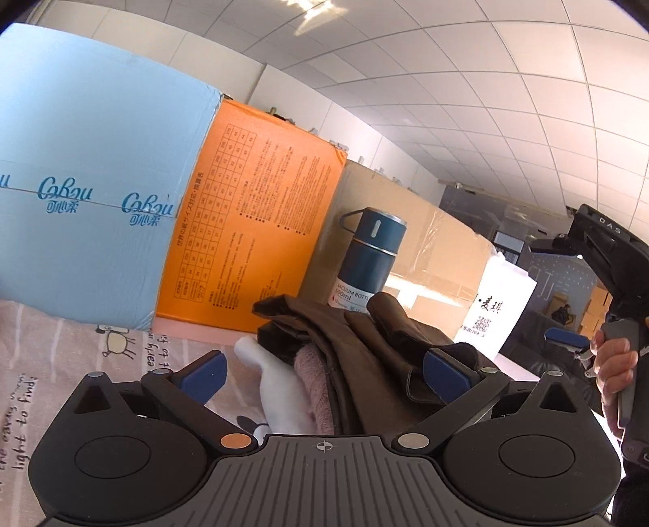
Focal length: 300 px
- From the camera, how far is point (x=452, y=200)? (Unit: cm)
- 583 cm from the camera.
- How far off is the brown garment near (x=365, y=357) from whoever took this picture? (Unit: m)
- I'd estimate 0.22 m.
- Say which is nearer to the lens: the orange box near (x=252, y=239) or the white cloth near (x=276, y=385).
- The white cloth, it seems.
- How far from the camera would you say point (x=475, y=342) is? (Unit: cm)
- Depth: 74 cm.
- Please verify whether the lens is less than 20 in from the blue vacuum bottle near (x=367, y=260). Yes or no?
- yes
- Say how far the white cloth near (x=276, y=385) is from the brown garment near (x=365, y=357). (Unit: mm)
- Best guess: 77 mm.
